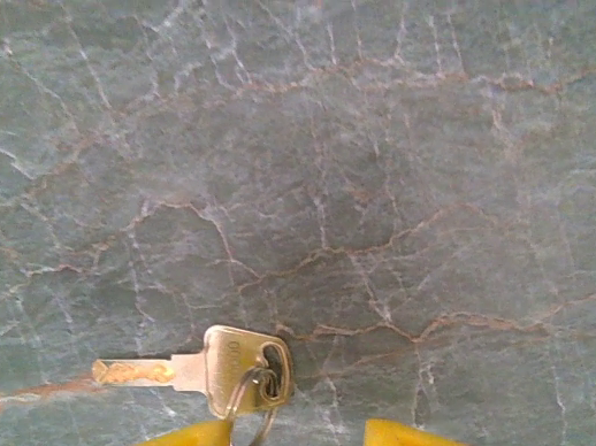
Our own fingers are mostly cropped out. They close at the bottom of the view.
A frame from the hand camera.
- Q: in the tool frame, how should the end effector translate to align with the key, in millimetres? Use signs: + is left and down.
= (22, 0)
- How far off is the key from whoever took this picture, in millimetres?
= 113
